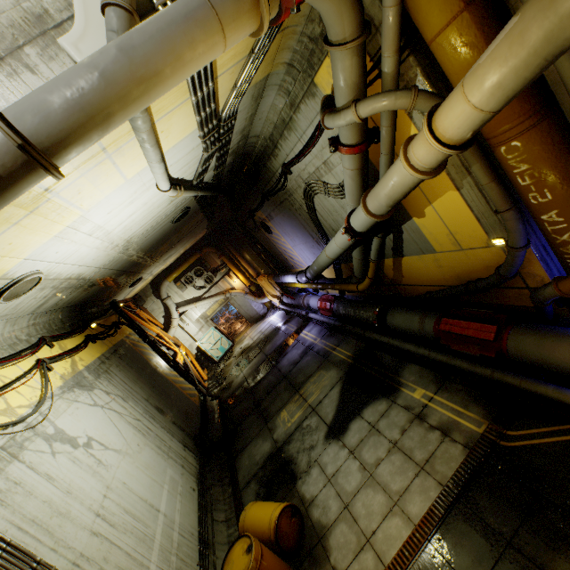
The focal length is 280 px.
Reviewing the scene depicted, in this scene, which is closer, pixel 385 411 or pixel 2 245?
pixel 2 245

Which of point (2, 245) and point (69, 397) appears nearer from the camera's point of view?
point (2, 245)

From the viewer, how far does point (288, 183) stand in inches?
370

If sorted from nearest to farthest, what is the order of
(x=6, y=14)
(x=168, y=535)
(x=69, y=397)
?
(x=6, y=14)
(x=168, y=535)
(x=69, y=397)

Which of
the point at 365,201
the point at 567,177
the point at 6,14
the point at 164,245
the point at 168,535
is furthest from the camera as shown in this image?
the point at 164,245

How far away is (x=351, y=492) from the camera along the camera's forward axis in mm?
5688

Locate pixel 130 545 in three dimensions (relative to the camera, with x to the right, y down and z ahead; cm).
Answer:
(-263, 443, 485)

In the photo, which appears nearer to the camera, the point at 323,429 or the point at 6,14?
the point at 6,14

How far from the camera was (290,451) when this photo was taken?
7.83 metres

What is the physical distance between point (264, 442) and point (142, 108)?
9.14 metres

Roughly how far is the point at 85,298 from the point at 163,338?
26.8 ft

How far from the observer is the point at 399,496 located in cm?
502

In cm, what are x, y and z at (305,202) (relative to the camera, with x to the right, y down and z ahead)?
(66, -269, 932)

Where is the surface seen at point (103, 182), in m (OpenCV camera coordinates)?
(-2.84, -1.61, 4.47)

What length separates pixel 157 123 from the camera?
13.9 feet

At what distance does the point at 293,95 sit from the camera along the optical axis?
6.29m

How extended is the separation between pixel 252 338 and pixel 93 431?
12.5m

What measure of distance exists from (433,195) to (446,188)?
0.34 m

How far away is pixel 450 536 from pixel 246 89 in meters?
7.93

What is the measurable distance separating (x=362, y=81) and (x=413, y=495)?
6735mm

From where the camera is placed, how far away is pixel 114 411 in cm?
743

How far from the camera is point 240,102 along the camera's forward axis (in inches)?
231

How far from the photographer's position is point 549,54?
219 centimetres
